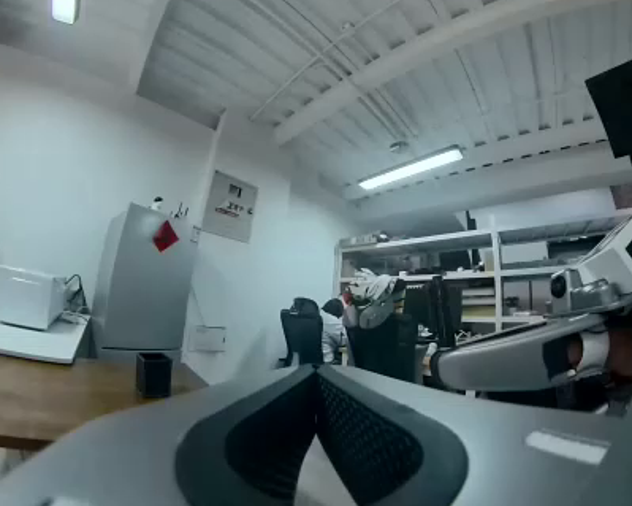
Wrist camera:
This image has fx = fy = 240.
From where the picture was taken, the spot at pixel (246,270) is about 2.2 metres away.
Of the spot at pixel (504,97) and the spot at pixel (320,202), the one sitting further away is the spot at pixel (320,202).
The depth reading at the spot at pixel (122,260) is 1.1 metres.
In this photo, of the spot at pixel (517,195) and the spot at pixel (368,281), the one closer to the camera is the spot at pixel (368,281).
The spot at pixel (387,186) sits 3.6 metres from the camera.
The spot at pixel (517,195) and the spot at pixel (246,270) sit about 3.5 metres from each other.
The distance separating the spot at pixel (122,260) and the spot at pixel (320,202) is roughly 2.6 metres.
